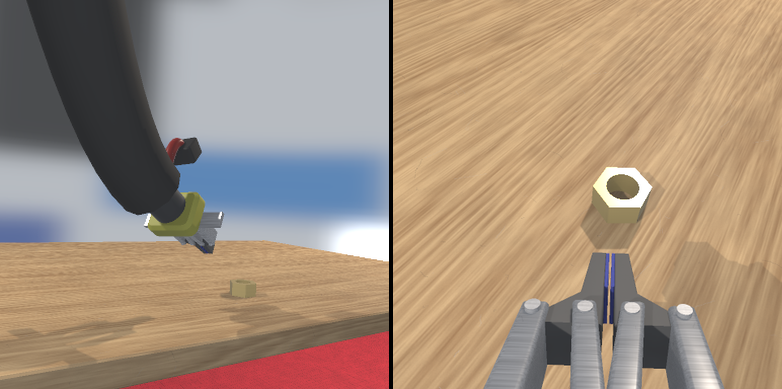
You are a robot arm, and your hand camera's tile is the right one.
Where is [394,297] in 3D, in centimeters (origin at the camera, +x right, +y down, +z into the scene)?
(-11.5, 6.1, 19.8)

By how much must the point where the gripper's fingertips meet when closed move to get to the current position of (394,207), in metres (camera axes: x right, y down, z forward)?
(-0.147, -0.022, 0.112)

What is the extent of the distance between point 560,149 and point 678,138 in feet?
0.377

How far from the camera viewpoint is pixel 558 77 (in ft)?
1.163

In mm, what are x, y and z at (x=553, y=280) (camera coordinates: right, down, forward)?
(-21, 56, 207)

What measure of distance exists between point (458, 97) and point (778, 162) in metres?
0.317

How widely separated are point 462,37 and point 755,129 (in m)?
0.358

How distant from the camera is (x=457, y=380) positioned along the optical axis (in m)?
0.171

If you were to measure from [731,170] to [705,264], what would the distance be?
10.4 centimetres

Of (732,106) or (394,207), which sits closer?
(394,207)

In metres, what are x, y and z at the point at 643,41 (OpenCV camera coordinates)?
(0.076, -0.206, 0.420)

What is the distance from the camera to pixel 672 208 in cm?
24.7

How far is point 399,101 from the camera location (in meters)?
0.313

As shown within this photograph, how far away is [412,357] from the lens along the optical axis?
0.178m

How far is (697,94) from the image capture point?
34.9cm

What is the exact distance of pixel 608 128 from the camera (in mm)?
304

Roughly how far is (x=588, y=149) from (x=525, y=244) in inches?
4.19

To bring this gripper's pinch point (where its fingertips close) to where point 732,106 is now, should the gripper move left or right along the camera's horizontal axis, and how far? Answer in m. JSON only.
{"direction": "right", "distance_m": 0.152}

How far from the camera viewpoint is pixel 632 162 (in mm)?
277

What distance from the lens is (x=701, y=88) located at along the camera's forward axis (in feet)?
1.170

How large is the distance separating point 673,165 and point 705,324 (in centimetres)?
13.7
